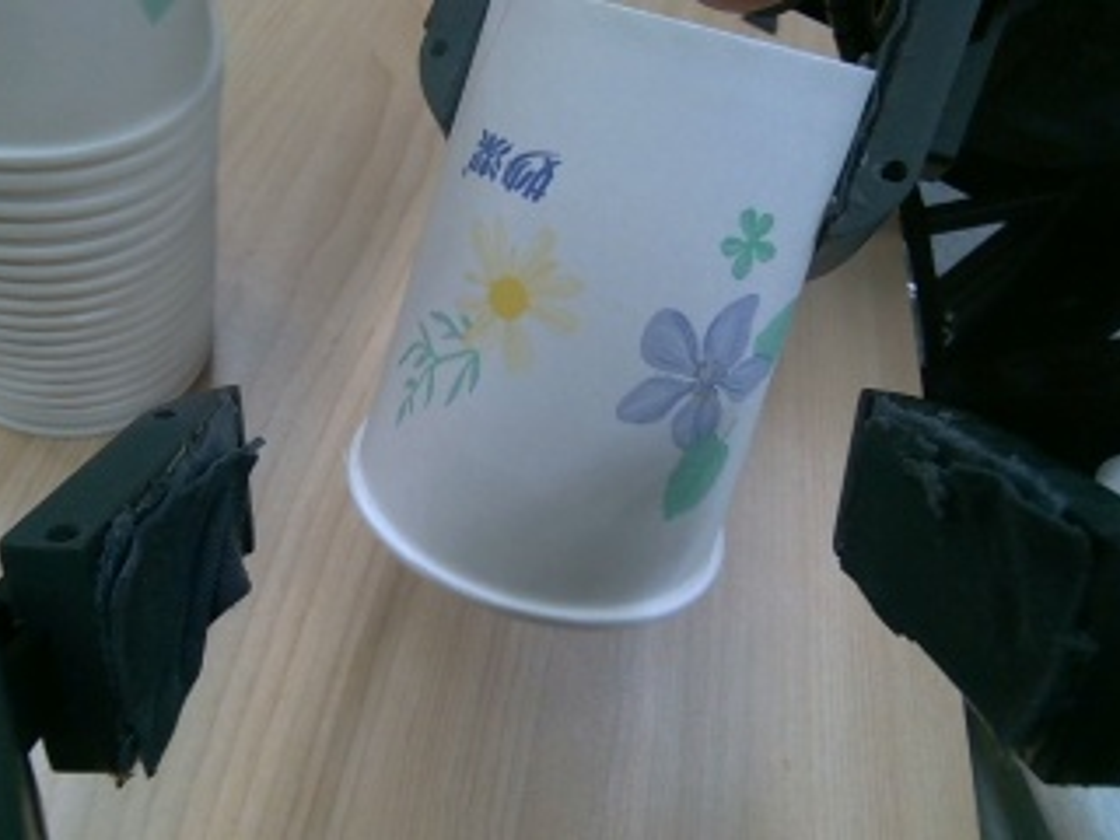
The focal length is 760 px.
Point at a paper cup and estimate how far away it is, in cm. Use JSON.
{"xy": [652, 138], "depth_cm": 9.0}
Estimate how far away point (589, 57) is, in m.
0.089
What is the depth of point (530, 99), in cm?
9.4
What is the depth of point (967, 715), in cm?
24.0
